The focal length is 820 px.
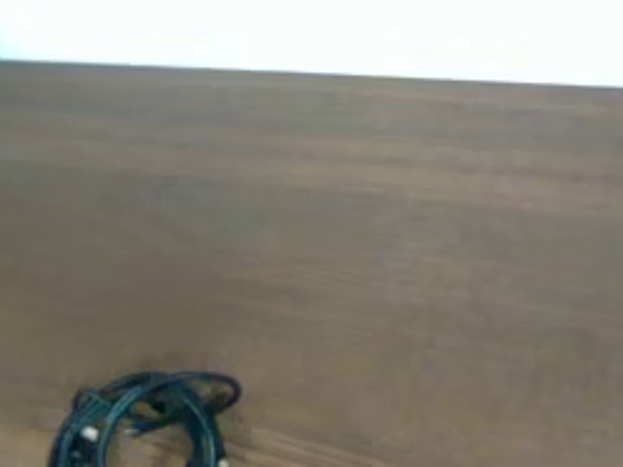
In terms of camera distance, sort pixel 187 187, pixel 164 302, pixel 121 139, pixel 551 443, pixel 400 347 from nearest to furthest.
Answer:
1. pixel 551 443
2. pixel 400 347
3. pixel 164 302
4. pixel 187 187
5. pixel 121 139

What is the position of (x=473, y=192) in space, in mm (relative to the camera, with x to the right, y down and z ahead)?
(130, -32, 700)

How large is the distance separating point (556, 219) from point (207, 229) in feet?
0.93

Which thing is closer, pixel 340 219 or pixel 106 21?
pixel 340 219

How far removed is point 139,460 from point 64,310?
167 millimetres

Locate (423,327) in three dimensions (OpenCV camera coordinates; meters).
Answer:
(0.082, 0.071, 0.623)

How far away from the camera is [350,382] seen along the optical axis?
23.64 inches

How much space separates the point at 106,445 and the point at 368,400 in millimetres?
193

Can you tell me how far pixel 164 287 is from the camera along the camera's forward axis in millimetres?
682

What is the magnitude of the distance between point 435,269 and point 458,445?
15.0 cm

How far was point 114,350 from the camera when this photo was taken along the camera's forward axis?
646 mm

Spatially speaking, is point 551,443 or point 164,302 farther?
point 164,302

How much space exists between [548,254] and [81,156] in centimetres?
44.3

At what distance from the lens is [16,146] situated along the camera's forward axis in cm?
82.7

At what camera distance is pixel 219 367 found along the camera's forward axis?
0.62 m

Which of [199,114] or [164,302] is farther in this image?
[199,114]

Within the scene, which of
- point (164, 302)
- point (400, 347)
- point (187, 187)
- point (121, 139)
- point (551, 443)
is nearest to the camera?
point (551, 443)

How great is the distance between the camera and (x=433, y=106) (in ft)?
2.53

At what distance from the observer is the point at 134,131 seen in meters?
0.81

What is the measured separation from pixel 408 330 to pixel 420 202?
12.7cm

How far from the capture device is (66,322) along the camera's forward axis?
0.67 m

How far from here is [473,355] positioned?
0.60 metres

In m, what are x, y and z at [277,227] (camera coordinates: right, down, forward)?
(-0.031, -0.004, 0.705)
